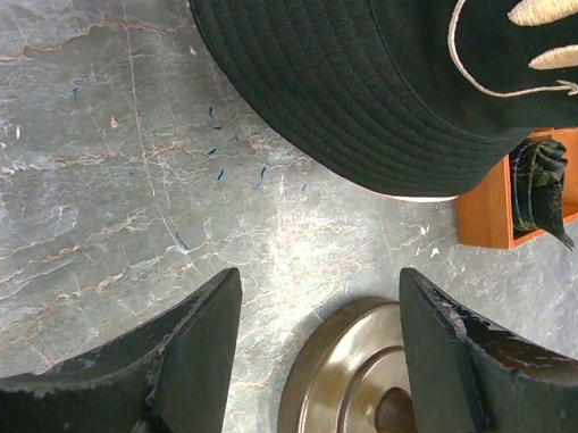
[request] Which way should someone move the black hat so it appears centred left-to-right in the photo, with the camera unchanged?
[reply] Left.
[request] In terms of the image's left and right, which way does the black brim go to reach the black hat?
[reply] Right.
